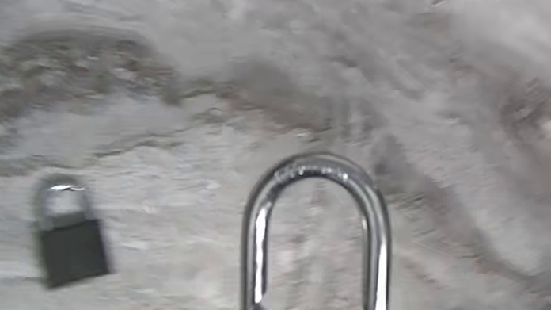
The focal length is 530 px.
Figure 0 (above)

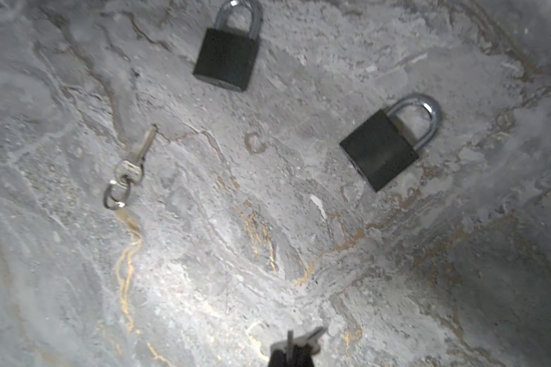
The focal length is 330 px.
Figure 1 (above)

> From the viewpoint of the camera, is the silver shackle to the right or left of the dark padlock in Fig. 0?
right
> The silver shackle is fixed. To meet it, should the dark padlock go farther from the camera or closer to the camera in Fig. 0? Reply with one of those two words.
closer
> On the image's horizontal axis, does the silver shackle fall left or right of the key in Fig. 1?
right
